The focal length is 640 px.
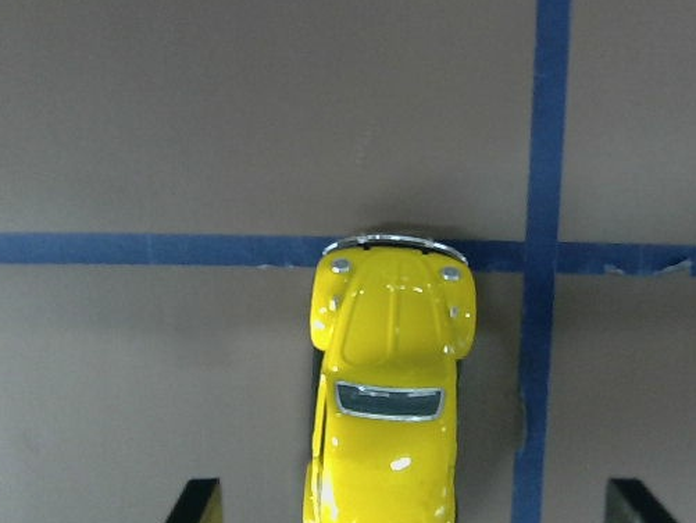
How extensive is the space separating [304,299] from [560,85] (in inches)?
3.96

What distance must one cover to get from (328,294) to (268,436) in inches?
2.40

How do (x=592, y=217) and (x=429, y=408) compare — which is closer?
(x=429, y=408)

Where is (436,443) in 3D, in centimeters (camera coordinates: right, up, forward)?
(2.4, -4.9, 17.2)

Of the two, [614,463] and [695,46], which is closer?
[695,46]

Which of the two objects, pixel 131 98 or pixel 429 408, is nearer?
pixel 429 408

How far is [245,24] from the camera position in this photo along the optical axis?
189 mm

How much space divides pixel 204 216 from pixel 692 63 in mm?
152

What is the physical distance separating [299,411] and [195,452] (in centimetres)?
3.8

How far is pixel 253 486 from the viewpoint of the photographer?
0.22 m

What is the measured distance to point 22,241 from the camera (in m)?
0.20

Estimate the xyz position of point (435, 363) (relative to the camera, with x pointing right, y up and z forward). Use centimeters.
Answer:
(2.4, -2.8, 17.5)

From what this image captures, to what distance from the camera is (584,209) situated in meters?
0.20

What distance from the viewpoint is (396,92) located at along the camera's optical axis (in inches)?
7.51

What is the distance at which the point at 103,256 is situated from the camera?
20.3 cm

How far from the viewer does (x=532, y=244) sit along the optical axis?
0.20 metres

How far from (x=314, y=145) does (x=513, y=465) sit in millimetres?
122

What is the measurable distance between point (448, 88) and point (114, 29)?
10.0cm

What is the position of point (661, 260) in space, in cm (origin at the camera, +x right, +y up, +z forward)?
(9.6, 0.0, 19.6)

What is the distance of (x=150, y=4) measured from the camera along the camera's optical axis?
0.620 feet

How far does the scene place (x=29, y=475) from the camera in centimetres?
21.8
